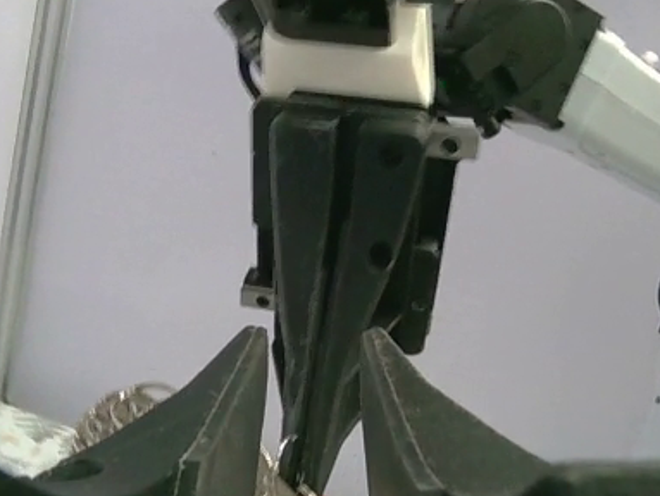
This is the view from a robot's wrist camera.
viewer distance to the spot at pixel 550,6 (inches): 11.7
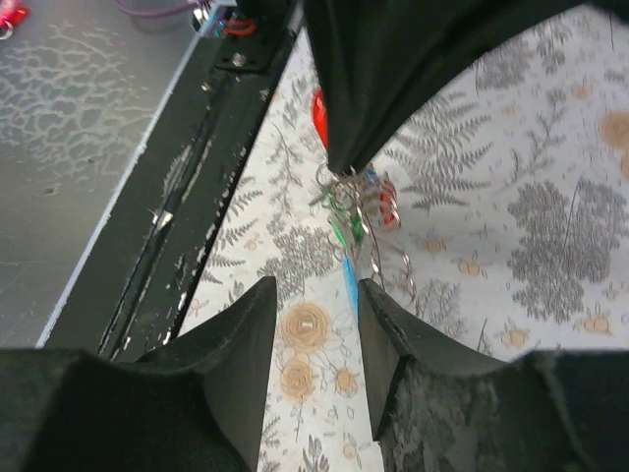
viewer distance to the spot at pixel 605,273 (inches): 11.6
